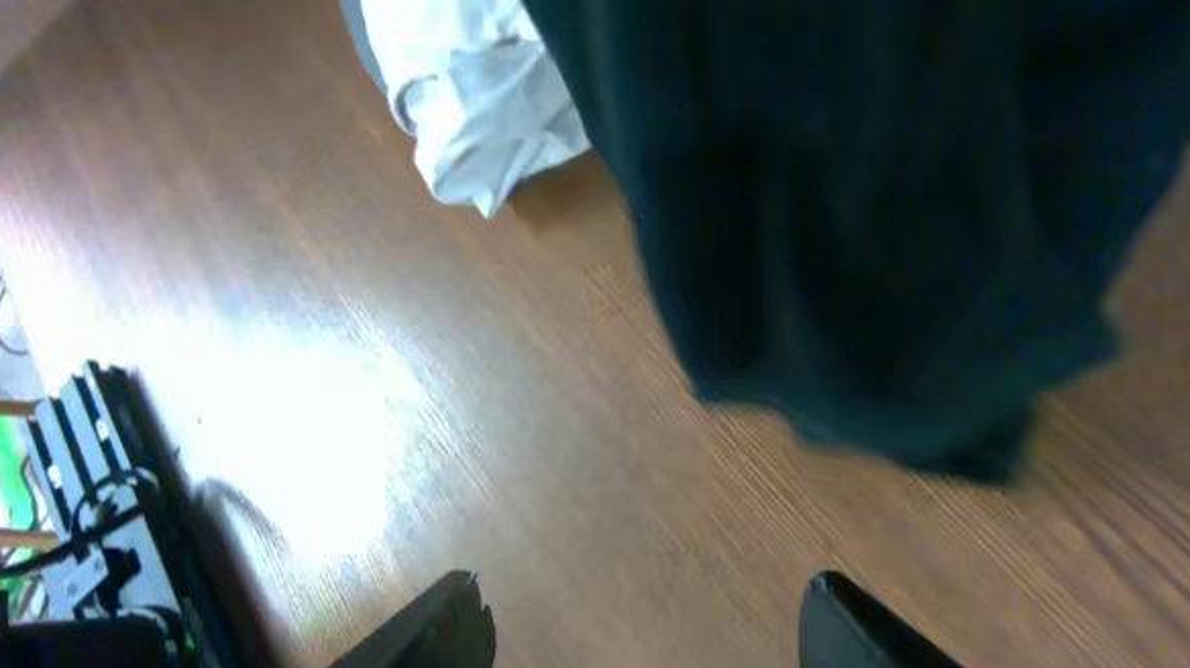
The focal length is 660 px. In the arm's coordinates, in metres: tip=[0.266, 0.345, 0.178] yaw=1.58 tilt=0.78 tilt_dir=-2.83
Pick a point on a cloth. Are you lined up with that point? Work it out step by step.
Cloth: pixel (467, 74)
Spot straight below the gripper: (771, 586)
Gap right in the image ≈ -0.120 m
Gap up in the image ≈ 0.221 m
Image right, in the arm's axes = (cos(yaw), sin(yaw)) = (cos(1.58), sin(1.58)) = (-0.009, 1.000)
Image up, in the arm's axes = (-sin(yaw), cos(yaw)) = (-1.000, -0.009)
Move = gap right × image right + gap up × image up = -0.120 × (-0.009, 1.000) + 0.221 × (-1.000, -0.009) = (-0.220, -0.122) m
Goal = tip + move = (0.266, 0.345) + (-0.220, -0.122) = (0.046, 0.223) m
Distance to move = √((-0.220)² + (-0.122)²) = 0.252 m
Lined up (within 0.02 m)? 0.252 ≥ 0.02, so no
